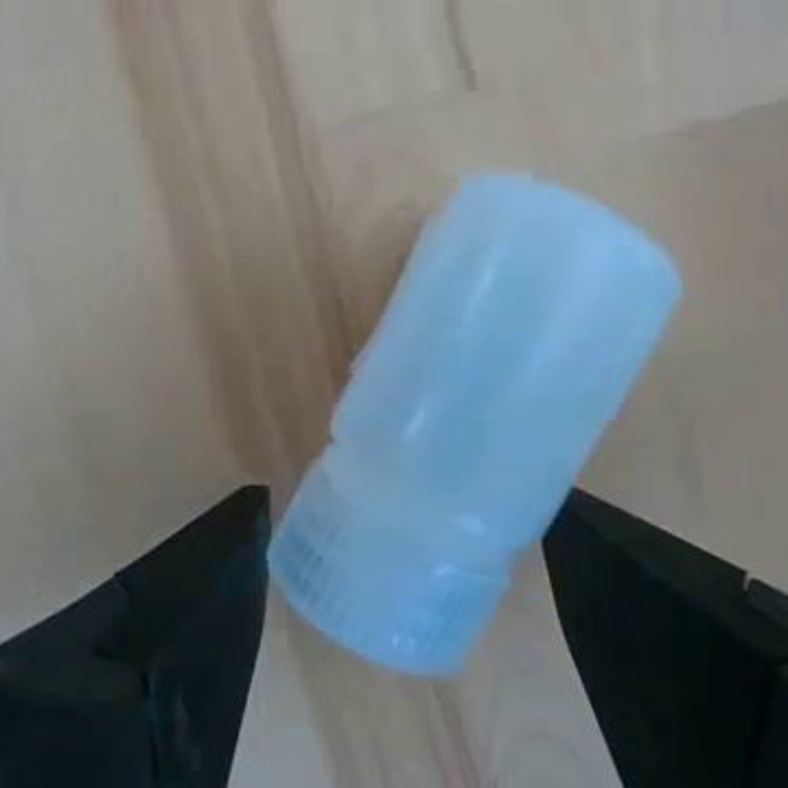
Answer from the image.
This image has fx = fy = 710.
If I want the fingers aimed exactly at the translucent whitish medicine bottle at 478,406, how do I shift them without going forward?
a. right by 0.5 cm and up by 2.2 cm
b. right by 0.5 cm and down by 2.2 cm
-> a.
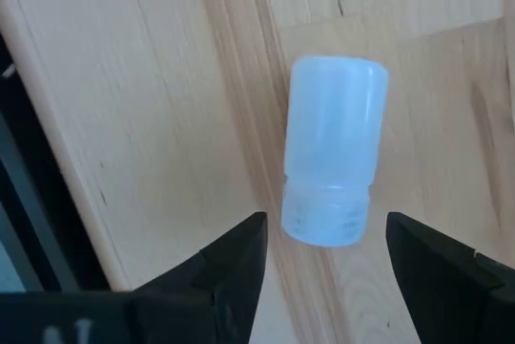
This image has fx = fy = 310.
If I want the fingers aimed exactly at the white bottle, how do I shift them without going forward?
a. left by 0.2 cm and down by 2.7 cm
b. left by 0.2 cm and up by 2.7 cm
-> b.
